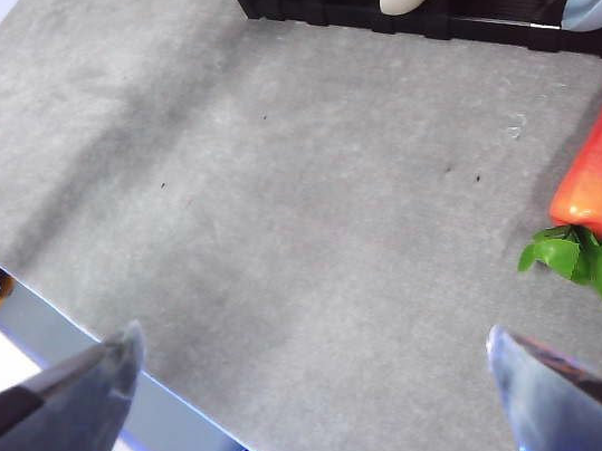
1. Seen in this image, does the rack at [516, 10] lie right or left of the gripper?
Right
2. What's the sideways direction that gets the gripper clear of the carrot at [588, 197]?
Left
3. Suppose the gripper extends 100 mm forward. Do the fingertips end up short of the point level with the carrot?
Yes
